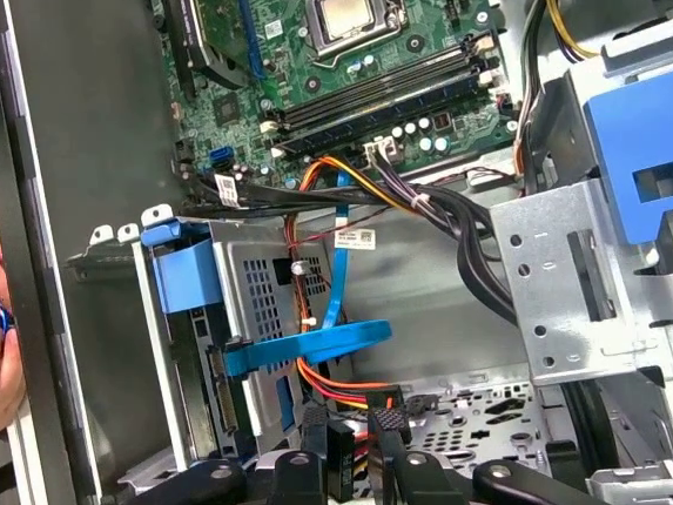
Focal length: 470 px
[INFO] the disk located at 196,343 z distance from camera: 0.208 metres.
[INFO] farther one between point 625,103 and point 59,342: Point 59,342.
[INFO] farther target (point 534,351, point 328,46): Point 328,46.
